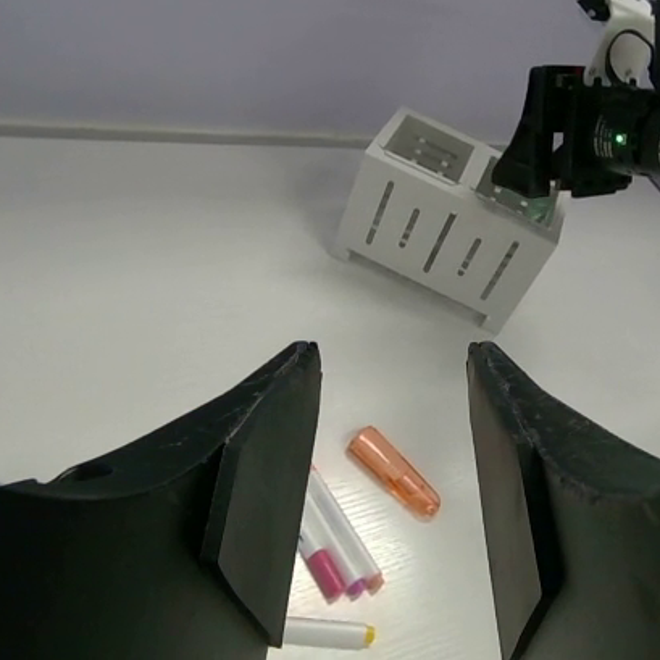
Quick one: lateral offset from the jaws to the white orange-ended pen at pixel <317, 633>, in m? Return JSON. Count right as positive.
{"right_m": -0.057}

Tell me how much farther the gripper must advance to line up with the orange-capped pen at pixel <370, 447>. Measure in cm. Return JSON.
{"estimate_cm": 12.8}

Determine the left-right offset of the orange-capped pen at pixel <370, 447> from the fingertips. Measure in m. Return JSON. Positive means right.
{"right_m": -0.029}

